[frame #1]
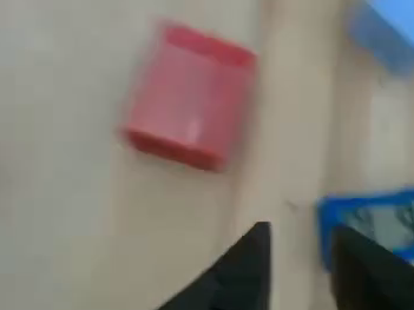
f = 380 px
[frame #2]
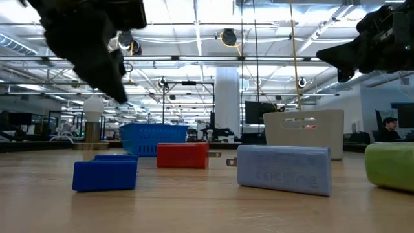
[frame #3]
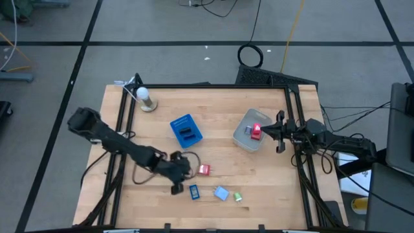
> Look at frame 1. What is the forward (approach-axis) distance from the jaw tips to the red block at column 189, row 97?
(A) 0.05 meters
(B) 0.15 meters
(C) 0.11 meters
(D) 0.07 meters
(D)
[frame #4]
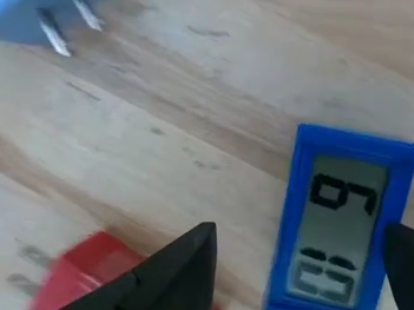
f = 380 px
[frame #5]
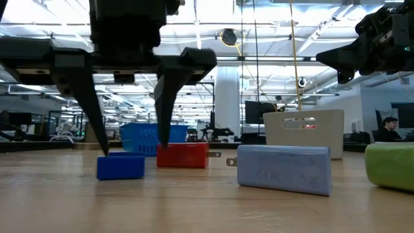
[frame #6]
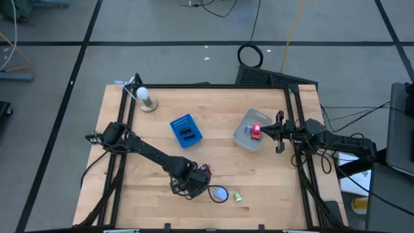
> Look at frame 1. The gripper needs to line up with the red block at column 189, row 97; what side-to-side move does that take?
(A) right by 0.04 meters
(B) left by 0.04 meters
(B)
